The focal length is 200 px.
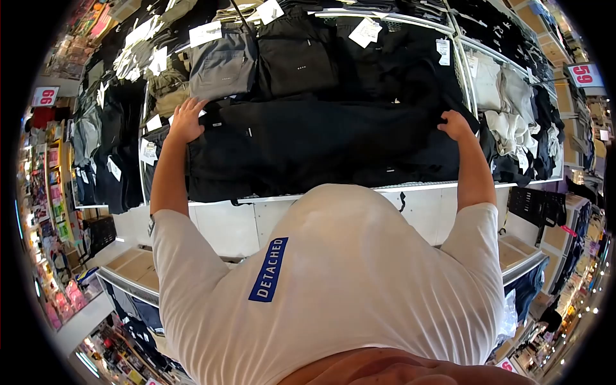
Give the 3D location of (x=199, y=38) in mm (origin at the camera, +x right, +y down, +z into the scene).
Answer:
(-414, -532, 445)

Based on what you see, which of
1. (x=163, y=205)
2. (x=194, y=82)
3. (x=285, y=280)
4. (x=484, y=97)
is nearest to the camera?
(x=285, y=280)

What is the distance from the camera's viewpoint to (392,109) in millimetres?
564

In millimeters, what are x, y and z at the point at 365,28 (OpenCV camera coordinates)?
(179, -608, 543)

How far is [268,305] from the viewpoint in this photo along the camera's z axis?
0.20m

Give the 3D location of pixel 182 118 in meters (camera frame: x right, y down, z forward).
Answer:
(-0.368, -0.195, 0.422)

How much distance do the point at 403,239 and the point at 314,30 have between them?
2.246ft

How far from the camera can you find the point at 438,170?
0.63m

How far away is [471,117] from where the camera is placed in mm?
573

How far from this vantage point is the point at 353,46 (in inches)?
23.70

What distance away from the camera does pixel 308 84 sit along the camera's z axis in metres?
0.59

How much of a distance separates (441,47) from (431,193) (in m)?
1.19

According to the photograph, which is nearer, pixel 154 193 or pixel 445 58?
pixel 154 193

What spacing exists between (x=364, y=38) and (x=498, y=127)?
0.63m

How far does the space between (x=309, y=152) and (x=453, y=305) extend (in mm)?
537

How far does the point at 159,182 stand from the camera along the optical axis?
0.32 metres

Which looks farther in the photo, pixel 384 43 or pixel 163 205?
pixel 384 43

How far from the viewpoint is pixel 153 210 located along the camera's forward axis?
291mm

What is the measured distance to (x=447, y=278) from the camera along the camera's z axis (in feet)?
0.68

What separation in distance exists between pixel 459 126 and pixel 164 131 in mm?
981

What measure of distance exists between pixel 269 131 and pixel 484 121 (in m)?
0.86

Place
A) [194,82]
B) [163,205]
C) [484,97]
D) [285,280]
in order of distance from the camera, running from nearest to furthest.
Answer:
[285,280]
[163,205]
[194,82]
[484,97]
